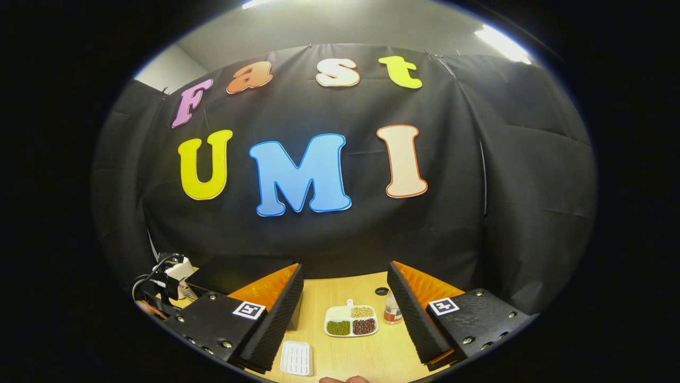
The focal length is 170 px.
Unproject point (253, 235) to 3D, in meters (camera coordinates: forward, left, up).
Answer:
(0.580, 0.339, -0.174)

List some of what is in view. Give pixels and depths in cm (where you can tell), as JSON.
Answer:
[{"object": "bottle", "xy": [393, 311], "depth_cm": 31.5}, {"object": "white tray", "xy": [296, 358]}]

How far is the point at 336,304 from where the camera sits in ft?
1.531

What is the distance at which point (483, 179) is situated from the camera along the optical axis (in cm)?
59.2

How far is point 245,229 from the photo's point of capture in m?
0.574

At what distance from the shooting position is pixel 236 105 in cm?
51.7

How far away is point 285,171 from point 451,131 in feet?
2.345

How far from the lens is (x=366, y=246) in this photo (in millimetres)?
615

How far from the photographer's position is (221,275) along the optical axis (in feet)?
1.822

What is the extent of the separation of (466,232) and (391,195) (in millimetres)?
444

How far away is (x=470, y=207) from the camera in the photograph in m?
0.606

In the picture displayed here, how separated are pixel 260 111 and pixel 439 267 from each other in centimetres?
108.3

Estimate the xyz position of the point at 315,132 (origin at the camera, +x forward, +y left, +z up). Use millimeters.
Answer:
(565, 94, 254)

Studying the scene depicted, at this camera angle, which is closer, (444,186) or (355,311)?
(355,311)

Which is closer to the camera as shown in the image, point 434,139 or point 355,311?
point 355,311

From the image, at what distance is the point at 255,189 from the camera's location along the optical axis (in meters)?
0.565

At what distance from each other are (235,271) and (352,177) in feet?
2.235

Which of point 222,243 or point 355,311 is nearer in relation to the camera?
point 355,311
